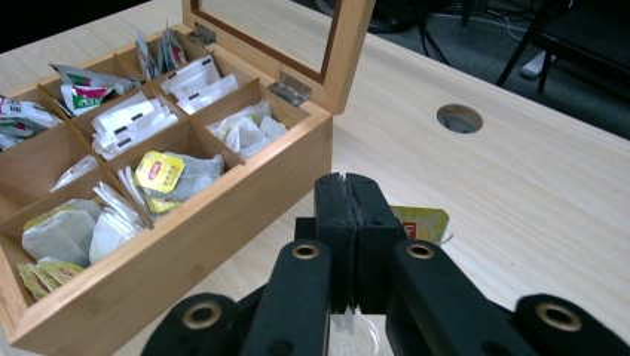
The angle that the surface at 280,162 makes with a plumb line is 0°.
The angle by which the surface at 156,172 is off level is 18°.
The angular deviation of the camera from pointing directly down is 39°.
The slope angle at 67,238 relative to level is 69°.
